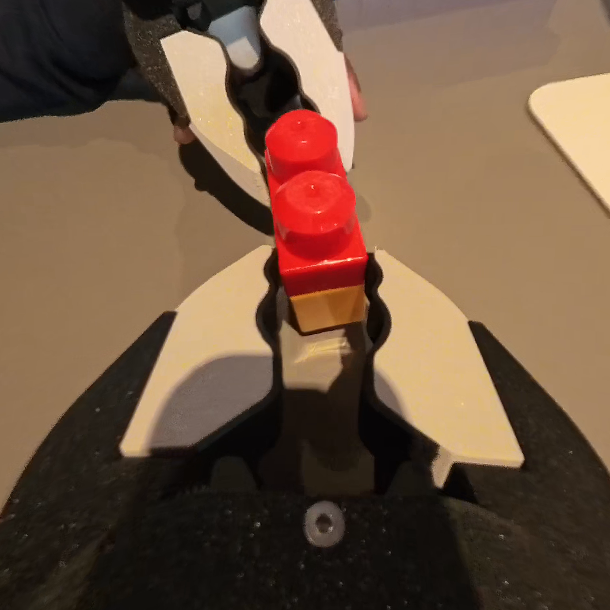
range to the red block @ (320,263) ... 11.8 cm.
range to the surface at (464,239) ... 20.2 cm.
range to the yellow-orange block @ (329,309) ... 14.7 cm.
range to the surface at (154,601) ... 4.7 cm.
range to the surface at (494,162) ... 22.5 cm.
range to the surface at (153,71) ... 16.4 cm.
